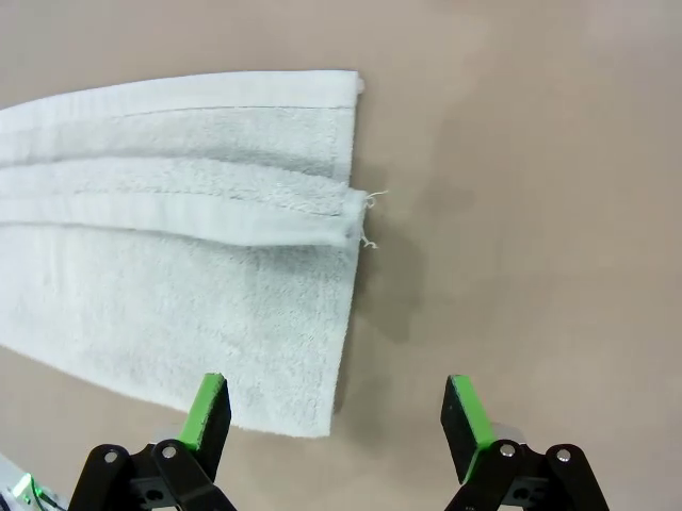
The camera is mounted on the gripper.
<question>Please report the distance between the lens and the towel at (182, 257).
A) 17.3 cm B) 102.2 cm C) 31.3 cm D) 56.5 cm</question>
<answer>A</answer>
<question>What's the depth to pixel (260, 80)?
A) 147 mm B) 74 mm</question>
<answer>A</answer>
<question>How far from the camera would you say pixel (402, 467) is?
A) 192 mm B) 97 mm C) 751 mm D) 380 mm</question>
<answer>A</answer>
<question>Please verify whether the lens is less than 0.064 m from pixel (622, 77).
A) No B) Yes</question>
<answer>A</answer>
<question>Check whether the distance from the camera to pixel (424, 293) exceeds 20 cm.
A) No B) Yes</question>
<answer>A</answer>
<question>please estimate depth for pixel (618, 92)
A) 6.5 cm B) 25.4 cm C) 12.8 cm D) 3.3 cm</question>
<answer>C</answer>
